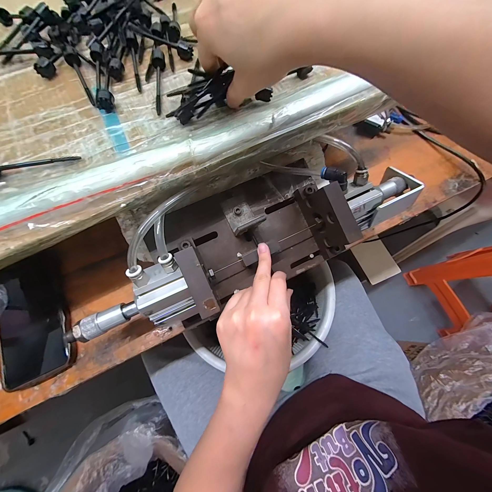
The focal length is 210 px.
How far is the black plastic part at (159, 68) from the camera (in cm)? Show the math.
Edge pixels: (155, 47), (161, 113)
Actual span ≈ 7.7 cm
Span in pixels = √((161 − 155)² + (113 − 47)²) = 66 px
Distance from the camera = focal length × actual span / span in pixels = 210 × 7.7 / 66 = 24.5 cm
